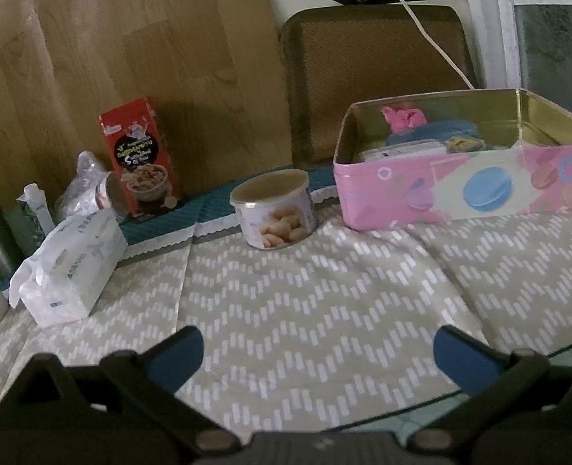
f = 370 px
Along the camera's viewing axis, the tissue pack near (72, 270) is 13.1 in out.
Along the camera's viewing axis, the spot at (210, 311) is 11.6 in out.
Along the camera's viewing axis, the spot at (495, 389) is 2.6 in out.
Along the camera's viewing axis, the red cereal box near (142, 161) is 20.0 in out.
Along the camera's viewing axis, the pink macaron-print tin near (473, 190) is 11.7 in out.
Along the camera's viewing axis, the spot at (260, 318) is 10.8 in out.
